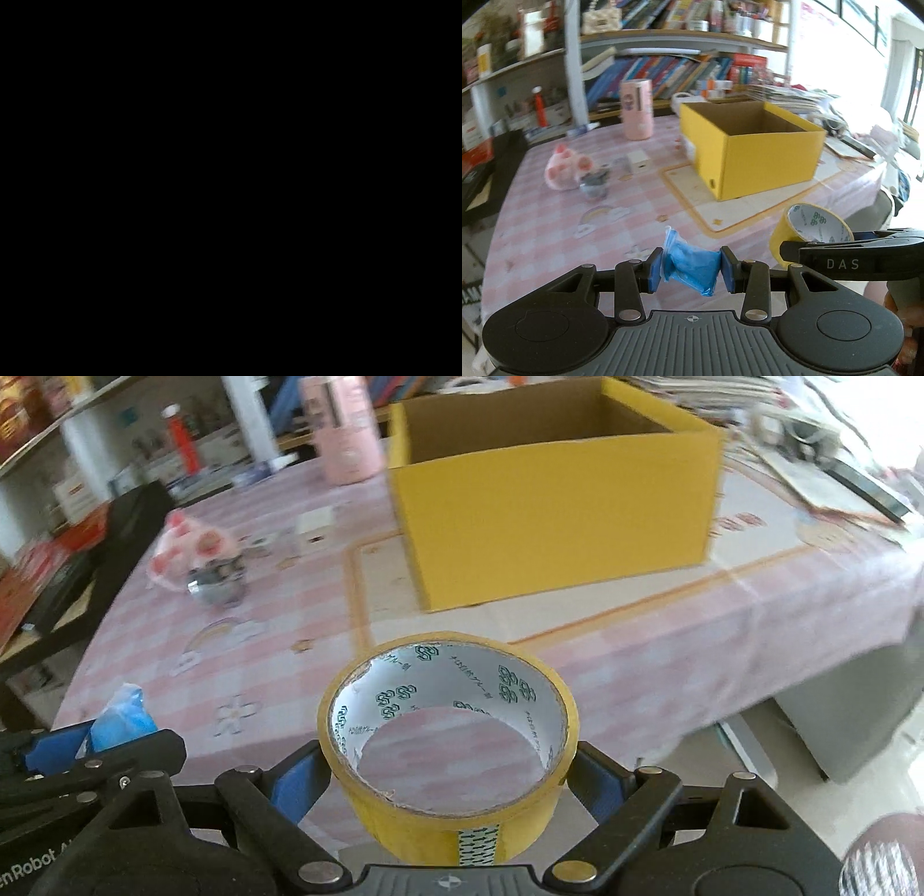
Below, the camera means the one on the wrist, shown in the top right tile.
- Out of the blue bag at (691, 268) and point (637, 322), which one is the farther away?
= blue bag at (691, 268)
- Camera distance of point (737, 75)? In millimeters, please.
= 884
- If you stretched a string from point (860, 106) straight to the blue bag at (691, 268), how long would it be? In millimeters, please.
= 2429
